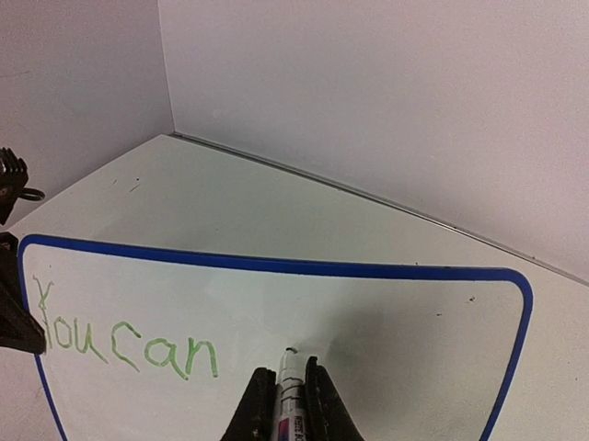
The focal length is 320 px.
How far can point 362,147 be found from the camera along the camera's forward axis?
508mm

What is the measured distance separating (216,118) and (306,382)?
65.5cm

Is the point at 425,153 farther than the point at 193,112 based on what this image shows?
No

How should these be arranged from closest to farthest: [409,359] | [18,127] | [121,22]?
[409,359], [18,127], [121,22]

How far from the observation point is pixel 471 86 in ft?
1.164

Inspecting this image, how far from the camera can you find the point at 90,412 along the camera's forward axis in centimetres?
15.8

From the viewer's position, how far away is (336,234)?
1.460 ft

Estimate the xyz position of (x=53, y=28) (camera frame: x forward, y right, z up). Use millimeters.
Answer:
(395, -430, 354)

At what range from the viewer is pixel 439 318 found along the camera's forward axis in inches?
5.04

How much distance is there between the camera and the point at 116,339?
0.148m

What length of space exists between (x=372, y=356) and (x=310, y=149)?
0.477 metres

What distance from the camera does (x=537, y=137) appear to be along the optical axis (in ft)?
1.088

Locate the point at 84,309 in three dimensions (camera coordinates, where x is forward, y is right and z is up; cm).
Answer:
(15.0, -11.6, -5.0)

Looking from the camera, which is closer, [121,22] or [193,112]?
[121,22]

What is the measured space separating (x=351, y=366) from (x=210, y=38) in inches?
24.39

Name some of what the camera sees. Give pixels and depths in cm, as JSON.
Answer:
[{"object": "whiteboard", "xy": [386, 312], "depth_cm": 13.1}, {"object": "marker", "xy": [288, 390], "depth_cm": 7.8}]

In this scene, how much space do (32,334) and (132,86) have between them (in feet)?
2.013

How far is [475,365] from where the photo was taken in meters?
0.127
